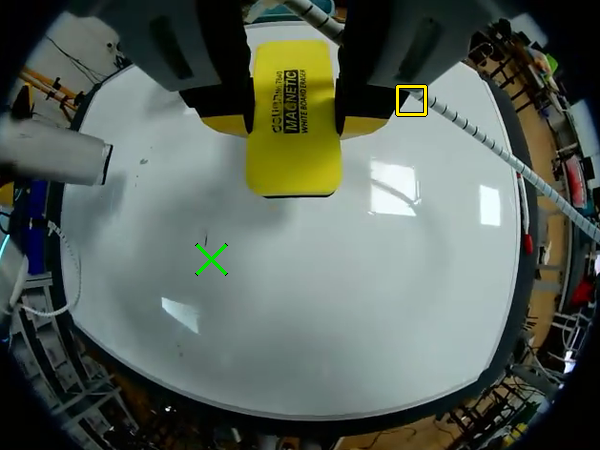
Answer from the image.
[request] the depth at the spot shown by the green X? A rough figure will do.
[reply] 183 mm
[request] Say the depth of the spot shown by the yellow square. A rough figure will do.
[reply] 185 mm
